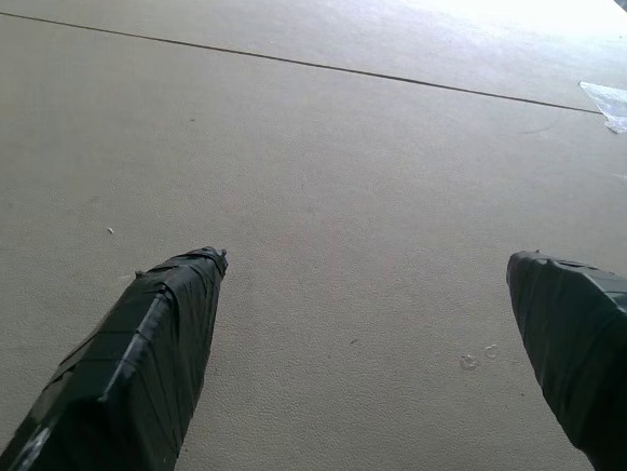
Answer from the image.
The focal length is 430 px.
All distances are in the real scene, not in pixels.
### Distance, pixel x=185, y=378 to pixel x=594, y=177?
23.8cm.

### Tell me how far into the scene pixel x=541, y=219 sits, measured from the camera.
19.2cm.

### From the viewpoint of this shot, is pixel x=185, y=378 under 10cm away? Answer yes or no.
Yes.

